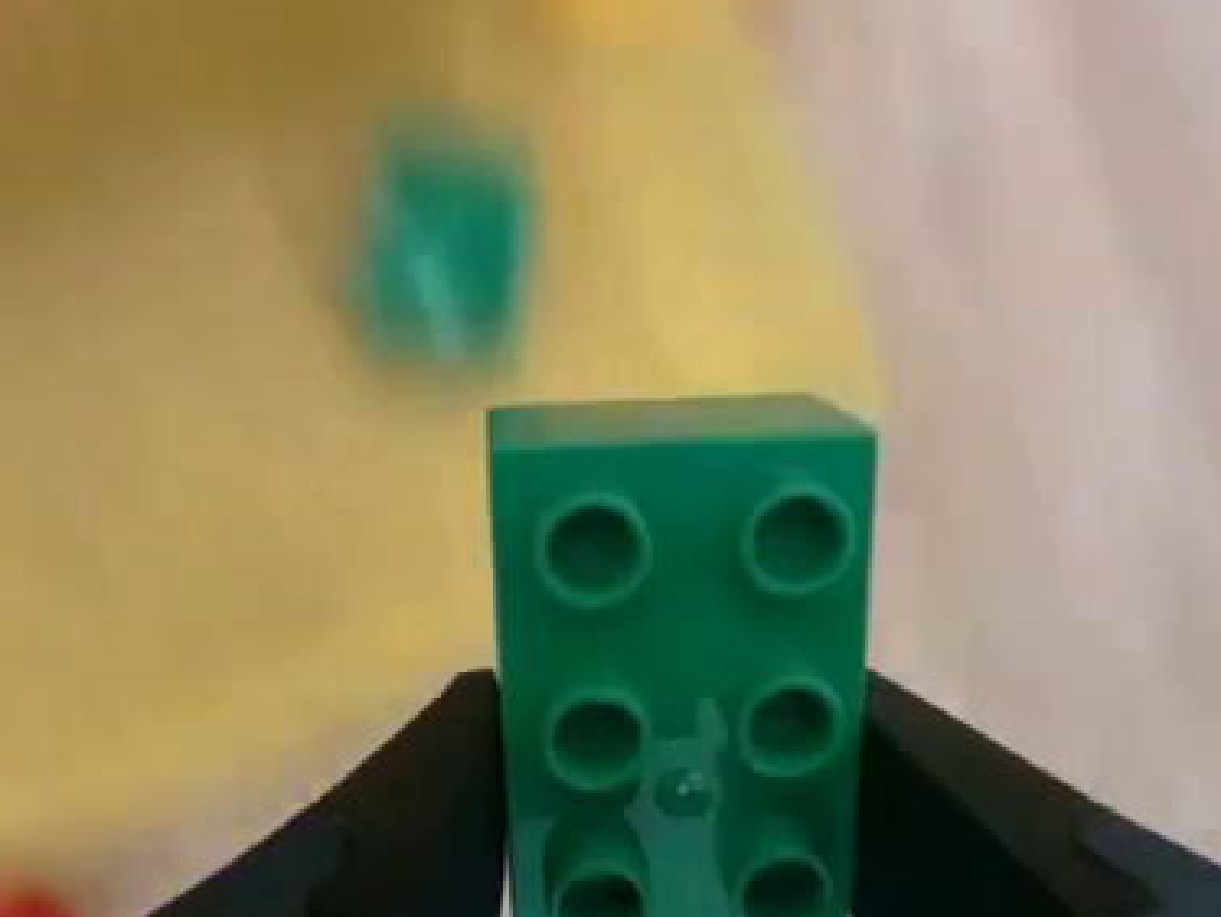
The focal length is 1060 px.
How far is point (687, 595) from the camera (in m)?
0.085
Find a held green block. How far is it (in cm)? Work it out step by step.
Position in the image: (674, 742)
Edge pixels: (507, 753), (856, 739)
Size in the image = √((856 − 507)² + (753 − 739)²) = 349 px
Real size ≈ 2.9 cm
Depth = focal length × real size / size in the image = 1060 × 2.9 / 349 = 8.8 cm
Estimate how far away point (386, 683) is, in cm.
22.1
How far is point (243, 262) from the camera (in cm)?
21.9
